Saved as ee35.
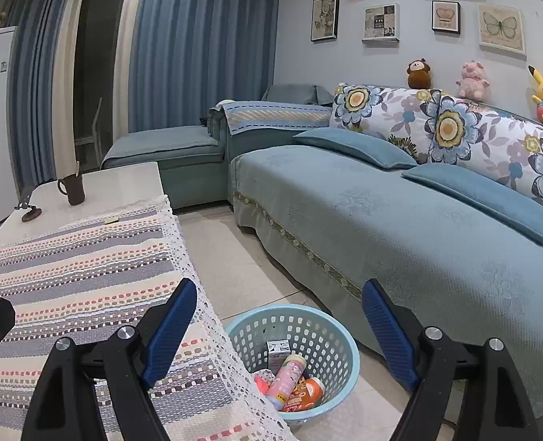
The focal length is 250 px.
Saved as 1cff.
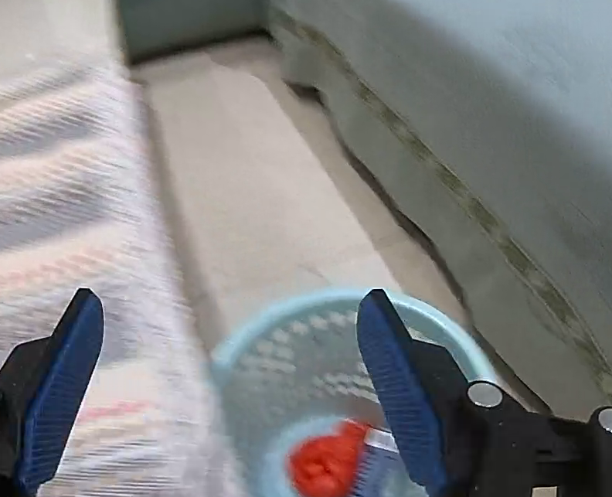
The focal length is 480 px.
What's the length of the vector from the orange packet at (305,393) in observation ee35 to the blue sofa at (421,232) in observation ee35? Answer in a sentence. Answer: The vector from the orange packet at (305,393) in observation ee35 to the blue sofa at (421,232) in observation ee35 has a length of 18.0 in.
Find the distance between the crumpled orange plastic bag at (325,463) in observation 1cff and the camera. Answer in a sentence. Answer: Judging by eye, the crumpled orange plastic bag at (325,463) in observation 1cff is 18.7 in from the camera.
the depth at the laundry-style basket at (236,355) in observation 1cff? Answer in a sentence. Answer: The laundry-style basket at (236,355) in observation 1cff appears at a camera distance of 17.7 in.
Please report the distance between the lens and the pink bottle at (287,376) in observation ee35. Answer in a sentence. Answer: The estimated depth of the pink bottle at (287,376) in observation ee35 from the camera is 17.7 in.
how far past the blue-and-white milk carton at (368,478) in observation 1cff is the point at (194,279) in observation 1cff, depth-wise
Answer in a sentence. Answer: The point at (194,279) in observation 1cff is more remote from the camera than the blue-and-white milk carton at (368,478) in observation 1cff by 13.8 in.
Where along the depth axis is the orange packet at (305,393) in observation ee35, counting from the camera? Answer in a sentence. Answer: Along the camera's viewing axis, the orange packet at (305,393) in observation ee35 is 17.4 in out.
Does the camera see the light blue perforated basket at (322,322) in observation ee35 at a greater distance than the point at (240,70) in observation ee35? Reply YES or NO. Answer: NO
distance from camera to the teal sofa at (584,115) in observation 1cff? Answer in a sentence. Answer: The teal sofa at (584,115) in observation 1cff is at a depth of 16.8 in.
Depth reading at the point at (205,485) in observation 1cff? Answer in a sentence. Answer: The range from the camera to the point at (205,485) in observation 1cff is 8.9 in.
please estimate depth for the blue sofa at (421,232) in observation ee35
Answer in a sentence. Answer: The blue sofa at (421,232) in observation ee35 is at a depth of 20.0 in.
